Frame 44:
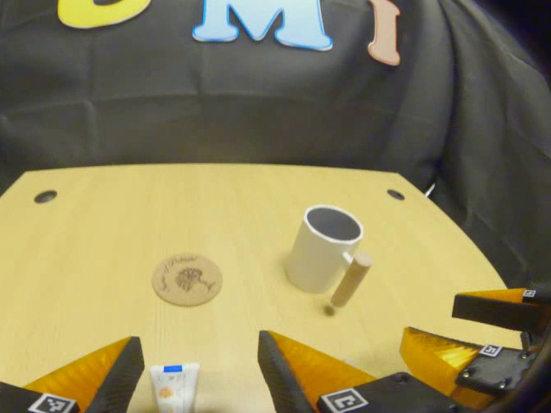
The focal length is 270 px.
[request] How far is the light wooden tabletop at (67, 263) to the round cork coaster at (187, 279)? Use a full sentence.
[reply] The light wooden tabletop at (67, 263) and the round cork coaster at (187, 279) are 203 mm apart.
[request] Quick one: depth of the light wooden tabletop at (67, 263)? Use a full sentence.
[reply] The camera sees the light wooden tabletop at (67, 263) at a depth of 309 mm.
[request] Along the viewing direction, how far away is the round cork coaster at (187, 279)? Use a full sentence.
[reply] The z-distance from the camera to the round cork coaster at (187, 279) is 355 mm.
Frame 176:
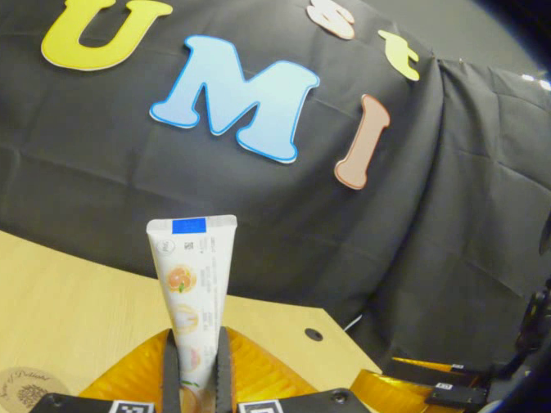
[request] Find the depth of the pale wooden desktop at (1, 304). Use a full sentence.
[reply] The range from the camera to the pale wooden desktop at (1, 304) is 208 mm.
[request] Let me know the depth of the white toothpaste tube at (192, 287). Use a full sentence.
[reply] The white toothpaste tube at (192, 287) is at a depth of 93 mm.
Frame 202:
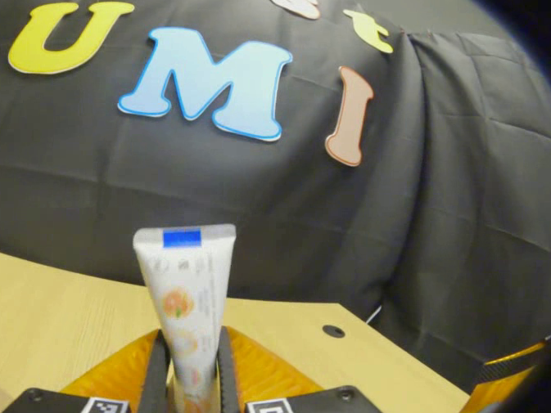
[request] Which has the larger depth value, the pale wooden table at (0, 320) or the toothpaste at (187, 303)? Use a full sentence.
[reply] Of the pale wooden table at (0, 320) and the toothpaste at (187, 303), the one farther from the camera is the pale wooden table.
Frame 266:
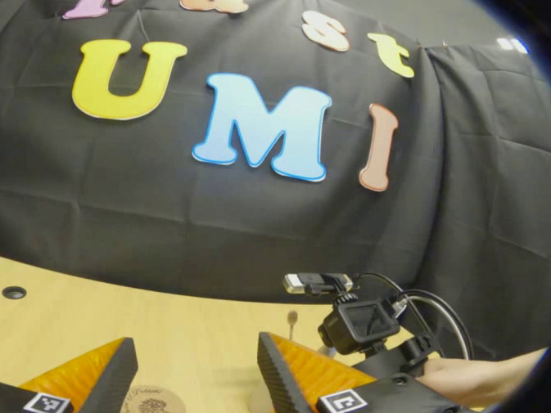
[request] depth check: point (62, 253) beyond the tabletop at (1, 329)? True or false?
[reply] True
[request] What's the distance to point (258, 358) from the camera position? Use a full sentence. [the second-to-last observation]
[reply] Looking through the camera, point (258, 358) is about 105 mm away.
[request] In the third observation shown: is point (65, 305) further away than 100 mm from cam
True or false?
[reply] True
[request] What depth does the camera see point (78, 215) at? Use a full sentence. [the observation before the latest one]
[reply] The distance from the camera to point (78, 215) is 479 mm.
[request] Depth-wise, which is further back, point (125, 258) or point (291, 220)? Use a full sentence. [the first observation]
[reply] Checking point (125, 258) against point (291, 220), the farther from the camera turns out to be point (291, 220).
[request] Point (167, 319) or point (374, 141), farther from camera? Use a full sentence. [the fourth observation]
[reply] Looking at point (167, 319) and point (374, 141), the one further back is point (374, 141).
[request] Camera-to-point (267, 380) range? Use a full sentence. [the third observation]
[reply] Looking through the camera, point (267, 380) is about 85 mm away.
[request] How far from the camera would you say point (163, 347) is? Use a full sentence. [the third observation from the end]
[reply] Relative to the camera, point (163, 347) sits at a depth of 99 mm.
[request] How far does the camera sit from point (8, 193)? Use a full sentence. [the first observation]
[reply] The camera is separated from point (8, 193) by 420 mm.
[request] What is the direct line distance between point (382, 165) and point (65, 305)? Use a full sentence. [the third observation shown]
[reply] A straight line from point (382, 165) to point (65, 305) would be 981 mm long.
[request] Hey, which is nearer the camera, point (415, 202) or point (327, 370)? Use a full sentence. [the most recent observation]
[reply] Of point (415, 202) and point (327, 370), nearest the camera position is point (327, 370).
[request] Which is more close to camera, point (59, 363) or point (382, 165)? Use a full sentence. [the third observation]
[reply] Of point (59, 363) and point (382, 165), the shallower in depth is point (59, 363).
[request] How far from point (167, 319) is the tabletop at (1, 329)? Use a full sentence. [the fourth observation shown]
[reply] The real-world distance between the tabletop at (1, 329) and point (167, 319) is approximately 366 mm.
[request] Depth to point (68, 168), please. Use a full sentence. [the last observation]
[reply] Relative to the camera, point (68, 168) sits at a depth of 601 mm.
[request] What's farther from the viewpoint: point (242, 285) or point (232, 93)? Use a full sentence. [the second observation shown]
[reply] Seen from the camera, of point (242, 285) and point (232, 93) the further one is point (242, 285).
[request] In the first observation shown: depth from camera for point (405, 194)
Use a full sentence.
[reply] Point (405, 194) appears at a camera distance of 854 mm.
